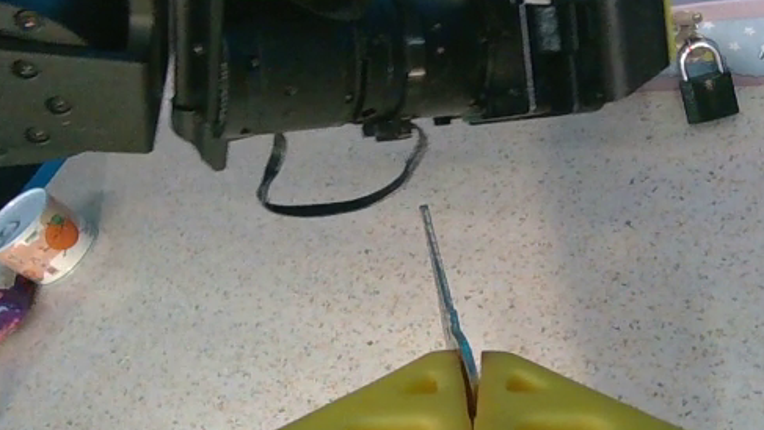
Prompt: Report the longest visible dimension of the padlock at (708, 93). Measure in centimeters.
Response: ~5.3 centimeters.

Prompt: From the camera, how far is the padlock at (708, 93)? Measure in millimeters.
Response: ~386 millimeters.

